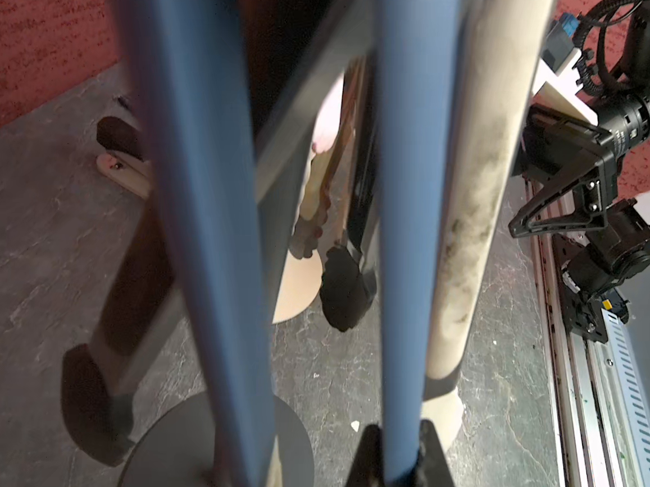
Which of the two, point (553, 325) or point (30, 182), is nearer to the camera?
point (30, 182)

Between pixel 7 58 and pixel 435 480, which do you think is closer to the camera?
pixel 435 480

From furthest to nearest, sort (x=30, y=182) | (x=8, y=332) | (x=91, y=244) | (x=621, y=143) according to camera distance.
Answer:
(x=30, y=182) > (x=91, y=244) > (x=8, y=332) > (x=621, y=143)

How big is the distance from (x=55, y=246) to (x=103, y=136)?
117mm

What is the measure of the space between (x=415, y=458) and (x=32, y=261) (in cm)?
43.7

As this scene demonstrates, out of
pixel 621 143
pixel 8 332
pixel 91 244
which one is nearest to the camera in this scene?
pixel 621 143

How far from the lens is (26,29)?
0.474 meters

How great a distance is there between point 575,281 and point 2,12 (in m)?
0.775

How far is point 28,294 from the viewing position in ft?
1.282

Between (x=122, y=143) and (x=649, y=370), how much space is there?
0.754m

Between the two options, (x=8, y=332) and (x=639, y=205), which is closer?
(x=8, y=332)

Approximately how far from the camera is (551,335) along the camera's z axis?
19.62 inches

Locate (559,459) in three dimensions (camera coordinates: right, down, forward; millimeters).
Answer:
(264, 229, 392)

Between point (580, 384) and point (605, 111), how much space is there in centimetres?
35.1

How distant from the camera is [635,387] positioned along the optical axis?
1.550 ft

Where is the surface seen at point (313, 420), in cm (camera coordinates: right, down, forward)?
(-0.7, 15.5, 37.0)

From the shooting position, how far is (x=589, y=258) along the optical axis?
518mm

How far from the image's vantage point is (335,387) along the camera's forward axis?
0.392 meters

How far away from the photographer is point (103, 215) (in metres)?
0.455

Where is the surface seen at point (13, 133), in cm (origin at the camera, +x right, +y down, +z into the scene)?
(-33.9, -11.7, 49.3)

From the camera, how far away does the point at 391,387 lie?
6.4 centimetres

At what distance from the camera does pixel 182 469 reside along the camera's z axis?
1.074 ft

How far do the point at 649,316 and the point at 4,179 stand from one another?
912 mm
